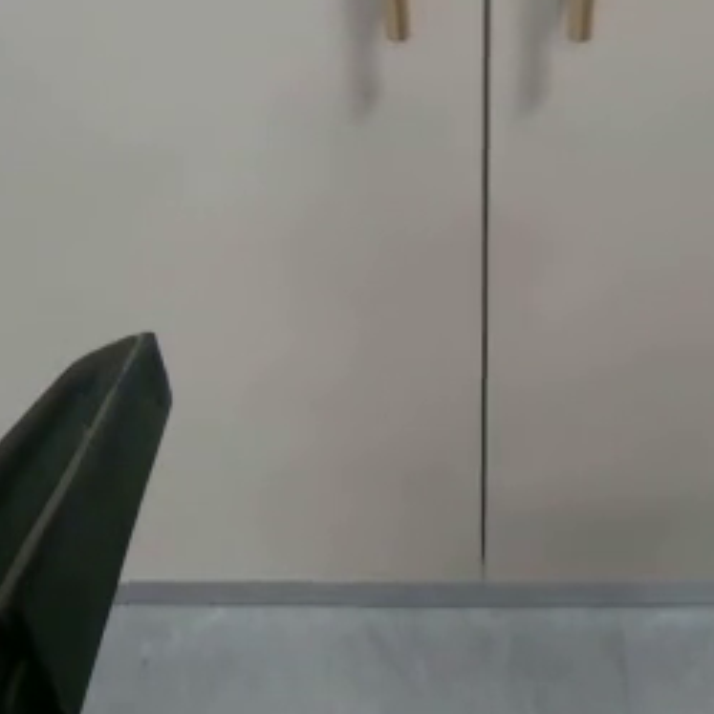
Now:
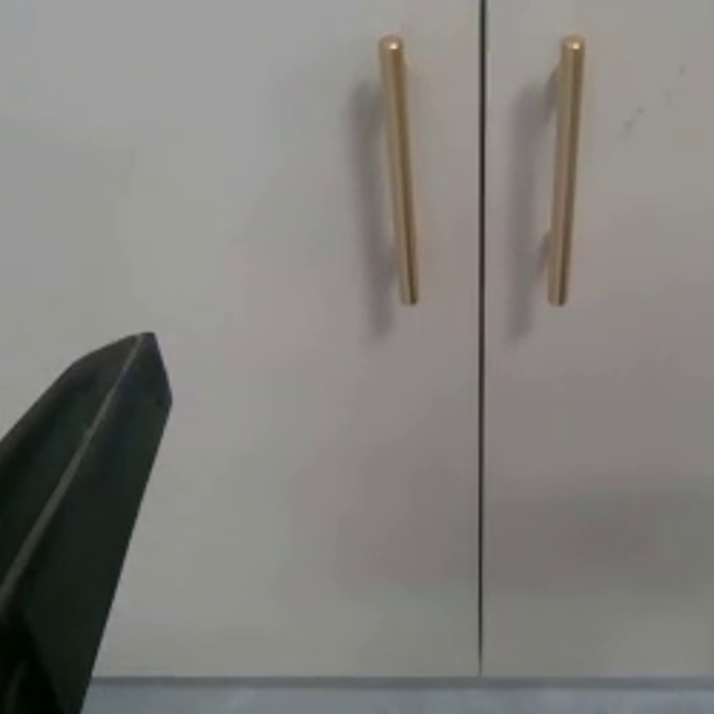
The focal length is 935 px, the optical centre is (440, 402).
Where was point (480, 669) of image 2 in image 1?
[483, 573]
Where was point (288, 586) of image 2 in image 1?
[262, 462]
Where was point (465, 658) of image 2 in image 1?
[466, 559]
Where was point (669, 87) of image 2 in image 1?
out of view
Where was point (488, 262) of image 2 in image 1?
[494, 4]
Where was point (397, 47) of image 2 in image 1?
out of view
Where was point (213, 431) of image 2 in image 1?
[170, 247]
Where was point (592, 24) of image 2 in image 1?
out of view
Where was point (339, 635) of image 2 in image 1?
[323, 527]
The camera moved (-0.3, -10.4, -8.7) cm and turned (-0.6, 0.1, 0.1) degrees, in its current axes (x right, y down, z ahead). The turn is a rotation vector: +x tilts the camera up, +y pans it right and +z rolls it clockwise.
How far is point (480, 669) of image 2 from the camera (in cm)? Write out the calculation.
Match in image 1: (483, 573)
Lens distortion: small
Without the rotation = (483, 573) rotated by (0.6, -0.1, -0.1) degrees = (482, 563)
Shift in y = 563 - 669 = -106 px
Pixels from centre = 563 - 402 = 161 px
Depth = (focal length * move down - pixels from centre * move ahead) / shift = (935 * (-10.4) - 161 * (-8.7)) / (-106) = (-9724 - (-1400.7)) / (-106) = -8323.3 / (-106) = 78.5 cm
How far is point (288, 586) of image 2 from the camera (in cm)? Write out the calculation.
Match in image 1: (262, 462)
Lens distortion: small
Without the rotation = (262, 462) rotated by (0.6, -0.1, -0.1) degrees = (261, 453)
Shift in y = 453 - 586 = -133 px
Pixels from centre = 453 - 402 = 51 px
Depth = (focal length * move down - pixels from centre * move ahead) / shift = (935 * (-10.4) - 51 * (-8.7)) / (-133) = (-9724 - (-443.7)) / (-133) = -9280.3 / (-133) = 69.8 cm
